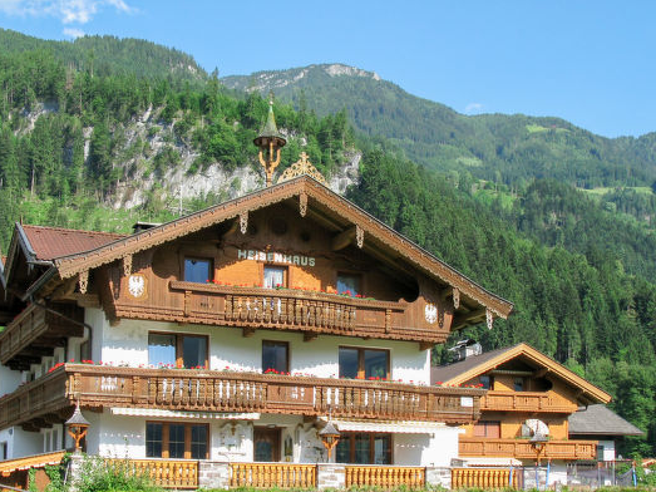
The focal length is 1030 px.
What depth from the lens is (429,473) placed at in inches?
1006

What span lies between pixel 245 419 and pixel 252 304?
3.22 m

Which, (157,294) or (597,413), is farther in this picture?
(597,413)

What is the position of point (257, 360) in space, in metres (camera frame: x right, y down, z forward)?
(-2.06, 3.37, 30.31)

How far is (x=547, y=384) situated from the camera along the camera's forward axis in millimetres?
46891

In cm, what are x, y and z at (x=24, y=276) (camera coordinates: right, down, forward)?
(-1011, 103, 3464)

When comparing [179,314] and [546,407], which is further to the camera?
[546,407]

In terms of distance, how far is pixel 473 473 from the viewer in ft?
88.4

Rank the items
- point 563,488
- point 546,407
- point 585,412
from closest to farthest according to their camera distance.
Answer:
point 563,488 → point 546,407 → point 585,412

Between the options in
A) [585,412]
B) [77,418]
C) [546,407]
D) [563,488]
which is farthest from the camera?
[585,412]

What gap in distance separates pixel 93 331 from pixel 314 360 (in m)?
6.56

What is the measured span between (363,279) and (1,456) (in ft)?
49.9

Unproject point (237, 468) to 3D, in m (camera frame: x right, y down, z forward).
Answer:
(-2.11, 5.20, 24.07)

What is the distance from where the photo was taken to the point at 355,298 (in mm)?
30569

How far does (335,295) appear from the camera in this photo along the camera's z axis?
29958mm

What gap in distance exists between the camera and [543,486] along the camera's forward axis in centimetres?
2729

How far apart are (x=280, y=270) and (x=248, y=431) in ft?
16.4

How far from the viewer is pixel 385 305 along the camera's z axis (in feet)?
101

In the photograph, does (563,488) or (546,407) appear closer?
(563,488)

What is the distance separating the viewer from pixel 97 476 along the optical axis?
2103 cm

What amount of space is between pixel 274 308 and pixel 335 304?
1921 mm

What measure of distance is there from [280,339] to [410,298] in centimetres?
475

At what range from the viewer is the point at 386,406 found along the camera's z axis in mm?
29876
